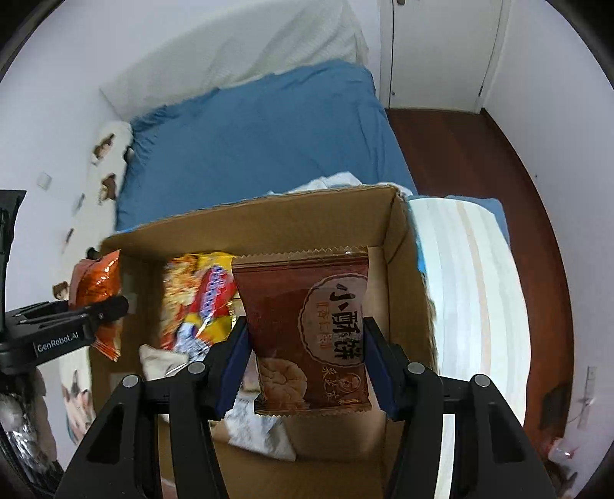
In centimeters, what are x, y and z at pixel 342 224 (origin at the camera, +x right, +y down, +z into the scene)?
(3.0, -2.8, 18.5)

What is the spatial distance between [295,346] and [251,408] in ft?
0.495

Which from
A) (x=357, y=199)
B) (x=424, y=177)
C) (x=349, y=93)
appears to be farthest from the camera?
(x=424, y=177)

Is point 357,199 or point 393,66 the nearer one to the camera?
point 357,199

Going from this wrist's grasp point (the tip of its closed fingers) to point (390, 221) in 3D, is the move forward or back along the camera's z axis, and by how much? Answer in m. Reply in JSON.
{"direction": "forward", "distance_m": 0.050}

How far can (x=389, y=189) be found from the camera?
0.149 metres

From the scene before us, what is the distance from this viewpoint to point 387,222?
0.182 meters

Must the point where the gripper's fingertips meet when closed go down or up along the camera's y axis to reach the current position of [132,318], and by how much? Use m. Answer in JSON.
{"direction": "down", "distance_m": 0.044}

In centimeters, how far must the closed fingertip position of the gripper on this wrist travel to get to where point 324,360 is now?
2.9

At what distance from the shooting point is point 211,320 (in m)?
0.233

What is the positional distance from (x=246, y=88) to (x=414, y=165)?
981 mm

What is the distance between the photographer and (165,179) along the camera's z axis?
83.2 cm

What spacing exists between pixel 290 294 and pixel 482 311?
22.7 centimetres

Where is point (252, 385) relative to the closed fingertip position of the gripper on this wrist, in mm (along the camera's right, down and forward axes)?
(-52, 86, 74)

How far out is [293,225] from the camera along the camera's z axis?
188mm

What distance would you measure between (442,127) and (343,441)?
1685 millimetres

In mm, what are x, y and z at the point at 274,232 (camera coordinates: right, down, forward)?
(-26, -23, 202)

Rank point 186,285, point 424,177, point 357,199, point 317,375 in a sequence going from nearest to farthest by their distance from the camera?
1. point 317,375
2. point 357,199
3. point 186,285
4. point 424,177

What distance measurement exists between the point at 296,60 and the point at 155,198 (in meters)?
0.966

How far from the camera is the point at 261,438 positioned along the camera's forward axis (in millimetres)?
184

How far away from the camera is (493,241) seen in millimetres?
229

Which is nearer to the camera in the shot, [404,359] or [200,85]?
[404,359]

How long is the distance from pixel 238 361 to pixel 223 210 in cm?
12.1

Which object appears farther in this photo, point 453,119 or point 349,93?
point 453,119

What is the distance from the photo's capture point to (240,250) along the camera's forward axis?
0.240 metres

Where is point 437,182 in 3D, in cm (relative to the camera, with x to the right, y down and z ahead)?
(71.2, -41.3, 108.3)

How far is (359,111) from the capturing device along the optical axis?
2.446 feet
